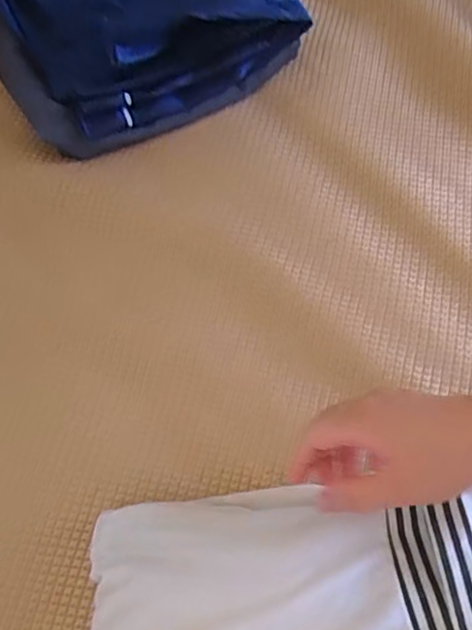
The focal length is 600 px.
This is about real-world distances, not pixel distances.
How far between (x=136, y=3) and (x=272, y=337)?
0.315 metres

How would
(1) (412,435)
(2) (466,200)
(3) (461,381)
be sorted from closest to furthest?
(1) (412,435) → (3) (461,381) → (2) (466,200)

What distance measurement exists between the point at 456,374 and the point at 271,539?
0.615 feet

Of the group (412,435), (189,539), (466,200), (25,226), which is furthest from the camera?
(25,226)

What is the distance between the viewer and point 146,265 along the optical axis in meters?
0.520

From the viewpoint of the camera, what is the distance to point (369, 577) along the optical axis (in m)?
0.331

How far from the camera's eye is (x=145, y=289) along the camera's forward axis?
510 mm

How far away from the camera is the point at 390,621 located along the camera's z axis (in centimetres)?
31.5

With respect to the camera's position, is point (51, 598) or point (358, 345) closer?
point (51, 598)

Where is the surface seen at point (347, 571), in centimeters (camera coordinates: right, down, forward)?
(6.6, 15.5, 33.6)

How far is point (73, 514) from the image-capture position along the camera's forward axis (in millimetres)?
428

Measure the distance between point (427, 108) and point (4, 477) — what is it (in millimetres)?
464

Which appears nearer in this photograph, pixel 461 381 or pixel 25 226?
pixel 461 381

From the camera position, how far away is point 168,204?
1.799 ft

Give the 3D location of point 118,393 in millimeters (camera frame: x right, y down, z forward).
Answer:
(-86, 62, 466)

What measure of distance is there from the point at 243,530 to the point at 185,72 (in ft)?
1.305

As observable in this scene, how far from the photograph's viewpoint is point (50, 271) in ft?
1.740

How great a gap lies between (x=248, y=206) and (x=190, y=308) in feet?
0.351

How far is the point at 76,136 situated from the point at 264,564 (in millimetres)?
402

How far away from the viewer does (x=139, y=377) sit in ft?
1.542

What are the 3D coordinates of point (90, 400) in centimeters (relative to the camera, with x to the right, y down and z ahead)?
(-10.6, 6.7, 46.6)

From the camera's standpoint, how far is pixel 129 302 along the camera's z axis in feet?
1.663

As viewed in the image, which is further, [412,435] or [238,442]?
[238,442]
